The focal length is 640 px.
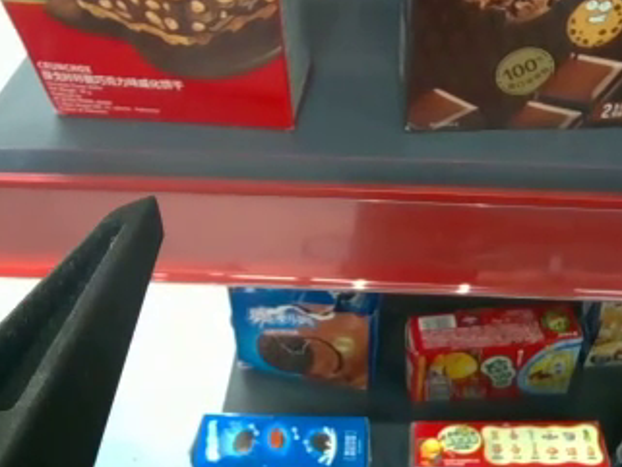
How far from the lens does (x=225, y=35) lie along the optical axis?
21.2 cm

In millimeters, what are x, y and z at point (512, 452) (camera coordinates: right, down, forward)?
(151, 164, 458)

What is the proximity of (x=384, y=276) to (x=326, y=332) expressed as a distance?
33.8 cm

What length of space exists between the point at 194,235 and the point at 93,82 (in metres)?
0.065

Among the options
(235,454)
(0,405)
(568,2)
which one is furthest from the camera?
(235,454)

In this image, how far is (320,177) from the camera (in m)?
0.226

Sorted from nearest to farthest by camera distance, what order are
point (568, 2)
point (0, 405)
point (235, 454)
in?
point (0, 405) < point (568, 2) < point (235, 454)

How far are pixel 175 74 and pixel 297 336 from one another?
0.377 metres

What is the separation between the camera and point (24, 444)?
0.254 feet

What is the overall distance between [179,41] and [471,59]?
0.097 meters

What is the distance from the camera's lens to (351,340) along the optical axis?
558 mm

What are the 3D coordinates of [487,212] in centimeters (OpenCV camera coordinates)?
(6.1, -0.7, 21.4)

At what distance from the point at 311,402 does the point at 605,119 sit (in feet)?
1.403

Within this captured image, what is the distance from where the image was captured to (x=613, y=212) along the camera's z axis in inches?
8.23

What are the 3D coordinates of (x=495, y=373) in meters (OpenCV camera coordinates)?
(0.162, 0.123, 0.542)

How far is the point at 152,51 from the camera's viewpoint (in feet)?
0.723

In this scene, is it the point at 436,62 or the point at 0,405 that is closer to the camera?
the point at 0,405

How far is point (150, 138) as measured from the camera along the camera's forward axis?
237 millimetres

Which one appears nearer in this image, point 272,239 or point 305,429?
point 272,239

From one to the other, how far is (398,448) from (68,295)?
1.621ft

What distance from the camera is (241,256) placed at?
0.764 feet

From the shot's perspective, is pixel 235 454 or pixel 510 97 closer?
pixel 510 97

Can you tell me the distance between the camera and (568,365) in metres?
0.534
